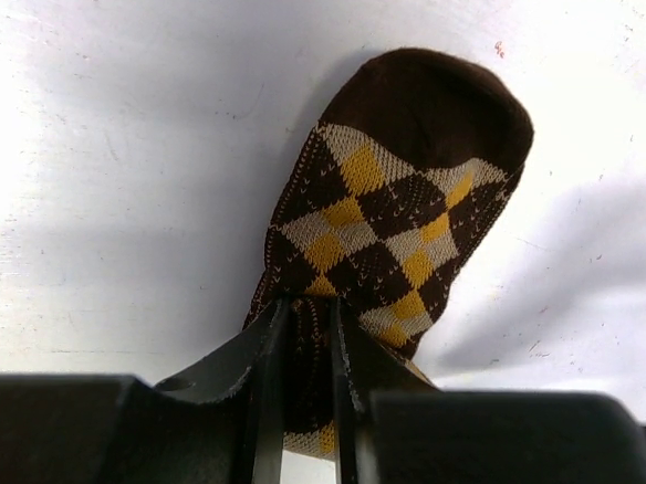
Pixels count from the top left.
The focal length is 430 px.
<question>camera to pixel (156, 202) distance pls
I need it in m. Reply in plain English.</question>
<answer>The picture puts pixel (156, 202) at a depth of 0.121 m.</answer>
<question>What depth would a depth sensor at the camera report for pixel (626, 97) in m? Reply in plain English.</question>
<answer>Pixel (626, 97) has a depth from the camera of 0.181 m.</answer>
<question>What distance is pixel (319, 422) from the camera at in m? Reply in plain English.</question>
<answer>The range from the camera to pixel (319, 422) is 0.134 m.</answer>
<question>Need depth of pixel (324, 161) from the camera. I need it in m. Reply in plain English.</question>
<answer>Pixel (324, 161) lies at roughly 0.125 m from the camera.</answer>
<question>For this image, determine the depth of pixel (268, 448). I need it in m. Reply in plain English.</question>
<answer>The camera sees pixel (268, 448) at a depth of 0.087 m.</answer>
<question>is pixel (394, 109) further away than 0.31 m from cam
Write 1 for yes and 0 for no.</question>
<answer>0</answer>
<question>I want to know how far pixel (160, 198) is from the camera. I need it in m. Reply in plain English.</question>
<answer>The z-distance from the camera to pixel (160, 198) is 0.121 m.</answer>
